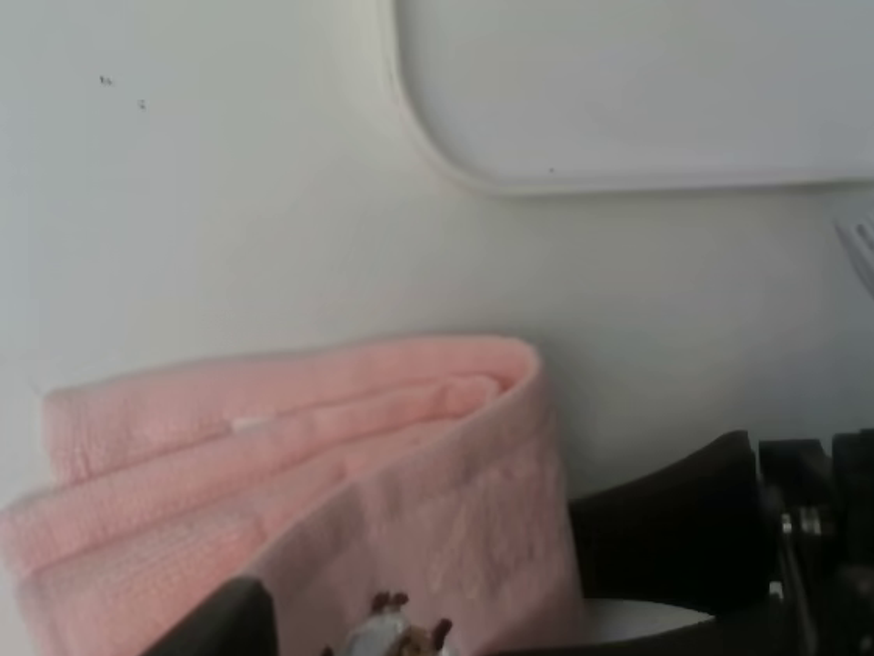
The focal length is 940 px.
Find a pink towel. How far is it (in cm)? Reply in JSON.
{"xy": [382, 482], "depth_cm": 17.6}
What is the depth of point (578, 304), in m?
0.248
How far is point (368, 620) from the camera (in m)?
0.177
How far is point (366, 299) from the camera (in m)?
0.218
